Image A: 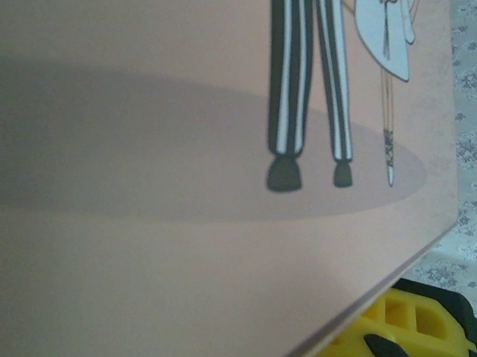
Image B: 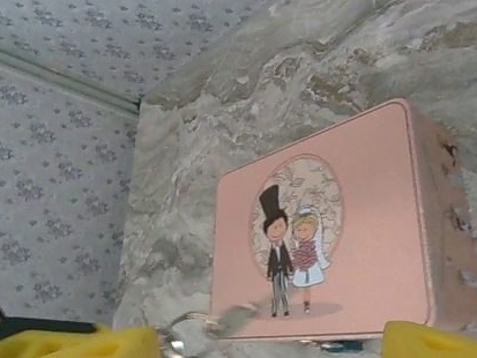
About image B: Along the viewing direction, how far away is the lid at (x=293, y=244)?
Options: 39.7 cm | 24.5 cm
39.7 cm
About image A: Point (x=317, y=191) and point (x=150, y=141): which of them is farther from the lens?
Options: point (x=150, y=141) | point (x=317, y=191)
point (x=317, y=191)
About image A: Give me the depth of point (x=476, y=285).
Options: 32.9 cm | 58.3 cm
58.3 cm
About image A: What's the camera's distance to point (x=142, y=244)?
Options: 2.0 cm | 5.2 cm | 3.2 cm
3.2 cm
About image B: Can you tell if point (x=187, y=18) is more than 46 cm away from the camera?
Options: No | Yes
Yes
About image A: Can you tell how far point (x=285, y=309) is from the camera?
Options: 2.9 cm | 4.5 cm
4.5 cm
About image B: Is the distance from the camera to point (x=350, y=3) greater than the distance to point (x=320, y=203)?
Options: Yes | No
Yes
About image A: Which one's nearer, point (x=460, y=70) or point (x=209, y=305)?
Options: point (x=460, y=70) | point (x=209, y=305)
point (x=209, y=305)
